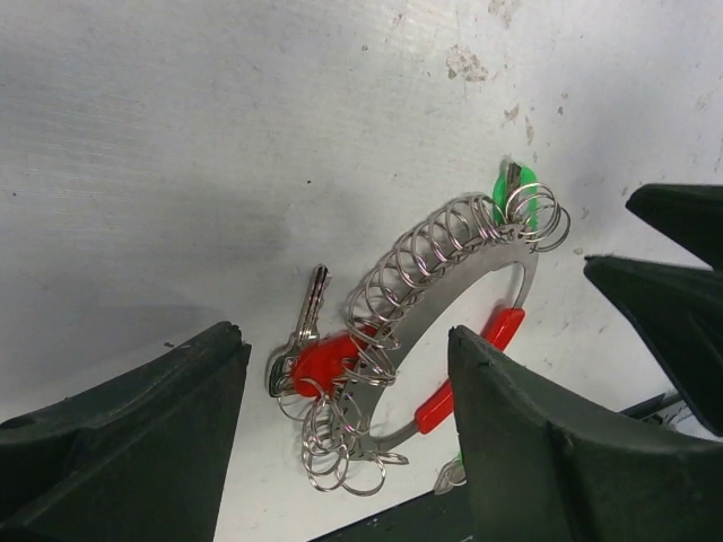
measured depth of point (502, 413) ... 89 millimeters
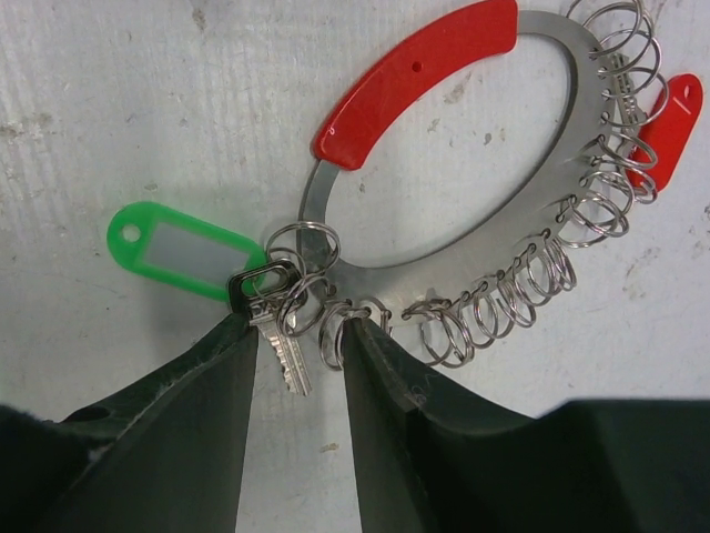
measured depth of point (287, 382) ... 168 millimeters
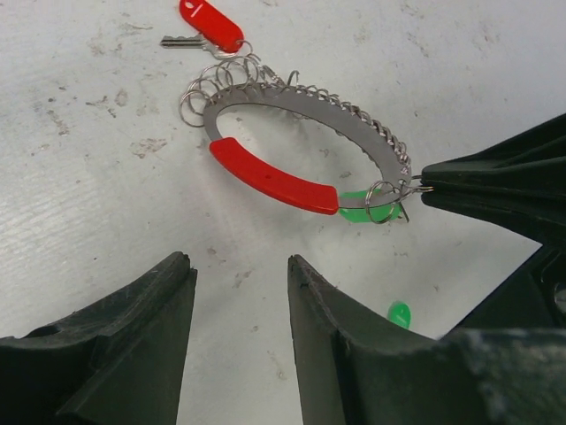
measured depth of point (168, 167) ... 230 millimeters
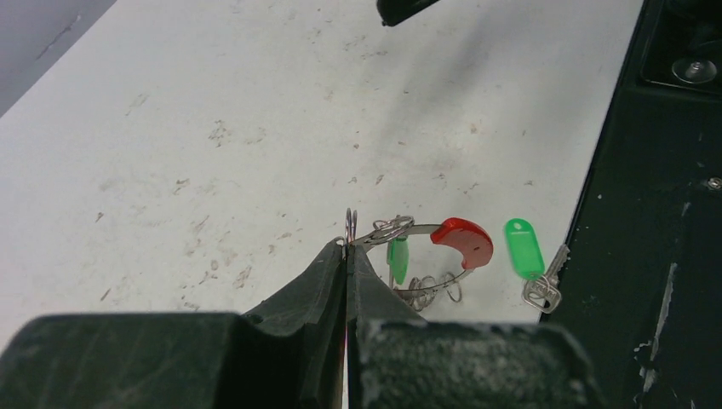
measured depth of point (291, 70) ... 420 millimeters
